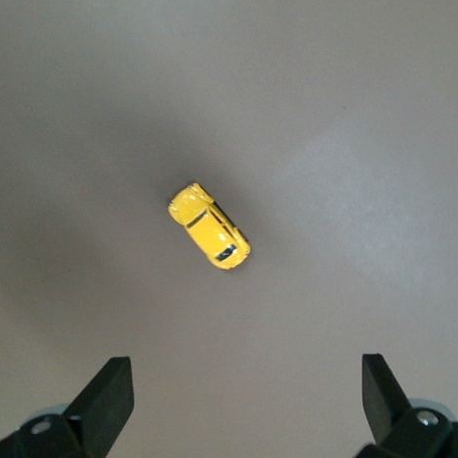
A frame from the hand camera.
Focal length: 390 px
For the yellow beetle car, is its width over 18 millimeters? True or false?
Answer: True.
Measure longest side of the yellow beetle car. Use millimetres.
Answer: Approximately 102 millimeters.
